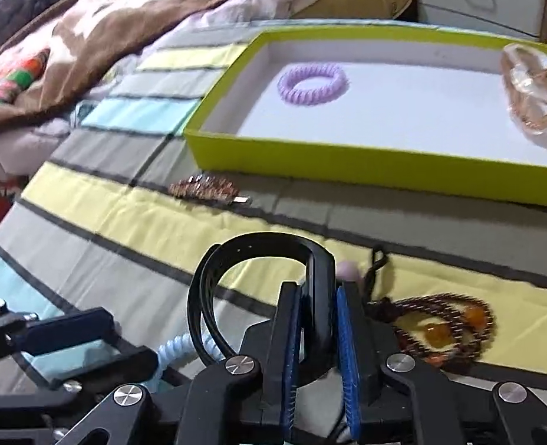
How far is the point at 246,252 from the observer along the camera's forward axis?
14.4 cm

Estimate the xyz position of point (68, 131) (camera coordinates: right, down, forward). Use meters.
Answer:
(-0.344, -0.143, 0.520)

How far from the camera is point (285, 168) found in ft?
0.723

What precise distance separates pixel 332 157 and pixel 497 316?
0.123m

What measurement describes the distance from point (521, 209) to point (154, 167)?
0.830 feet

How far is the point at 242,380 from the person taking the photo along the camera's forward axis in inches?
2.93

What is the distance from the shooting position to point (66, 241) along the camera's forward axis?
245 millimetres

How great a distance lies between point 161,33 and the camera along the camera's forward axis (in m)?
0.608

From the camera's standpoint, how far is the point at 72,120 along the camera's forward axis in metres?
0.527

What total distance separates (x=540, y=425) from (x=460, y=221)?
145 millimetres

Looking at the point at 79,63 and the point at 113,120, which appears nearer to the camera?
the point at 113,120

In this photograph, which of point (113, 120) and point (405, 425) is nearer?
point (405, 425)

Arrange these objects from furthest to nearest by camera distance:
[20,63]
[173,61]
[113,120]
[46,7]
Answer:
1. [46,7]
2. [20,63]
3. [173,61]
4. [113,120]

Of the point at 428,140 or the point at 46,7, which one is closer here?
the point at 428,140

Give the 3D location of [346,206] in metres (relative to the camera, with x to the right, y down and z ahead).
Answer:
(0.041, -0.009, 0.203)

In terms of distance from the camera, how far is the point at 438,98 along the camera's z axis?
23.9 centimetres

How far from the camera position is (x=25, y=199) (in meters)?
0.295

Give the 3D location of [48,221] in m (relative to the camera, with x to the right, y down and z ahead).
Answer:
(-0.191, 0.001, 0.265)

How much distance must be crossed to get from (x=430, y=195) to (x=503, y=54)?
146 millimetres

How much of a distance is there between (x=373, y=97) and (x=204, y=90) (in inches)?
6.25

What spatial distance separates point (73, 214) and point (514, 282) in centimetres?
30.4

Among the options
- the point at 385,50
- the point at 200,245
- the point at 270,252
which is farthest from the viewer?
the point at 385,50

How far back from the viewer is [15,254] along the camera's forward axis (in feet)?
0.832
